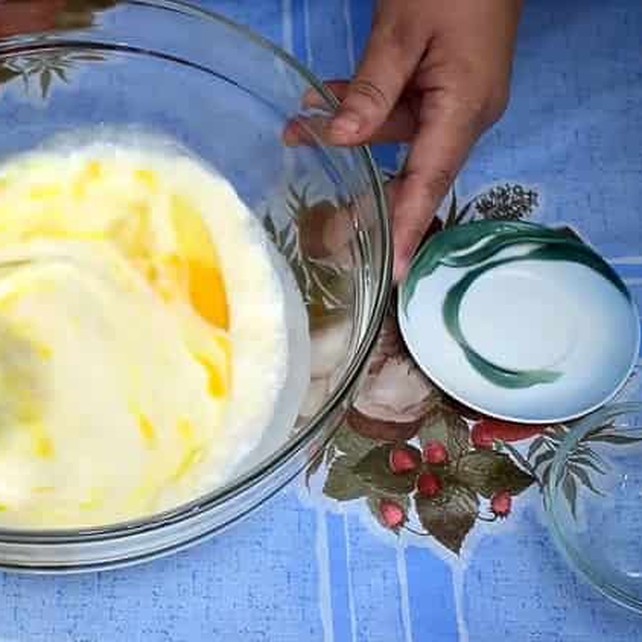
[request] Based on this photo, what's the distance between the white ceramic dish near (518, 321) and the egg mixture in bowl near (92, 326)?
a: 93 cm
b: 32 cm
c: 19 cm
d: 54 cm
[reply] c
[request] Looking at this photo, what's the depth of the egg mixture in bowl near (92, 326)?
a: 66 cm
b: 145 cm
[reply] a
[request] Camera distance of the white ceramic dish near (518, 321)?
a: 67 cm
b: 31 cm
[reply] a
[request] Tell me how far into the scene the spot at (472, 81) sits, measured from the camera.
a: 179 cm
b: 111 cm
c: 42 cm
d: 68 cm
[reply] d
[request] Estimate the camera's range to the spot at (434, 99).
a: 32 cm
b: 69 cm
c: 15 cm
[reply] b
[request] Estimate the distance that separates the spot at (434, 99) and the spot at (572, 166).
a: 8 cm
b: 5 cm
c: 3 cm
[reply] a
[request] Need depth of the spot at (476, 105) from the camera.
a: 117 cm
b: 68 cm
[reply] b
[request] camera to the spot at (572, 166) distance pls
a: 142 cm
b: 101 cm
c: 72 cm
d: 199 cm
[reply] c
